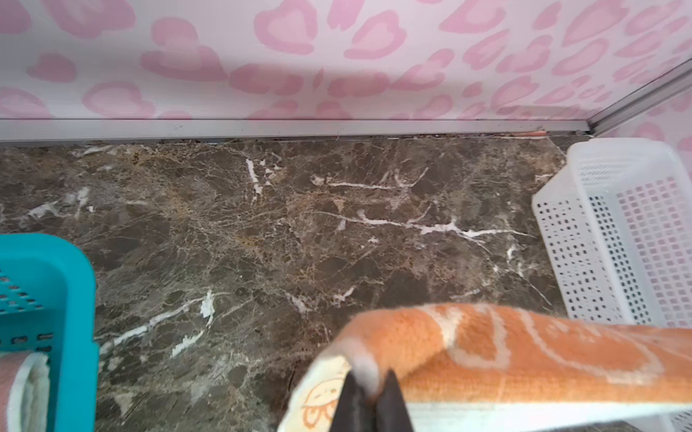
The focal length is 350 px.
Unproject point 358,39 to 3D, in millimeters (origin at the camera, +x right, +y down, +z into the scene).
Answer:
(13, -163, 331)

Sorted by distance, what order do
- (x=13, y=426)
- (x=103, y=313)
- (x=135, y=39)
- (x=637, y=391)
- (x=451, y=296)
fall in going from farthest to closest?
1. (x=451, y=296)
2. (x=103, y=313)
3. (x=135, y=39)
4. (x=13, y=426)
5. (x=637, y=391)

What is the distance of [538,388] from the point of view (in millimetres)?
112

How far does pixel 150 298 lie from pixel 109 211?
0.083m

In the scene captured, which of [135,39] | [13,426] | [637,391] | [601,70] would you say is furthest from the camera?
[601,70]

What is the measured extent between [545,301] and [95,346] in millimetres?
495

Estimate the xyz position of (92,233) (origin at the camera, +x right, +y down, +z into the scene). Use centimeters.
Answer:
(-22.1, 1.3, 32.2)

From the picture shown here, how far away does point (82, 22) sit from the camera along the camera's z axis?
26.1 centimetres

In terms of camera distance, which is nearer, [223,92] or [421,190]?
[223,92]

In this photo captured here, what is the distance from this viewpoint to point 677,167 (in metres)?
0.493

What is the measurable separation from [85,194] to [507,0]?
431 millimetres

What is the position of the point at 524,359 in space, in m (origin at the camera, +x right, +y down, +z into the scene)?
(0.063, 0.047, 0.120)

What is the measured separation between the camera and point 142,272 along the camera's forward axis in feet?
1.072

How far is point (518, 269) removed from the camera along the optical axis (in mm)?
470

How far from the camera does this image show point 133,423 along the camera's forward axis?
0.298 metres

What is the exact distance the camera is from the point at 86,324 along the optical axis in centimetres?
21.7

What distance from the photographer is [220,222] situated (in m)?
0.359

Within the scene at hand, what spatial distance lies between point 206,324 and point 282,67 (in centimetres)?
24.1

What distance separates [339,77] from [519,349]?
326 millimetres

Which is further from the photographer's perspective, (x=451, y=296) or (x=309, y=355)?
(x=451, y=296)

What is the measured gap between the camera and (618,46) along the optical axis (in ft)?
1.413

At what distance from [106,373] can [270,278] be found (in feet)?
0.470
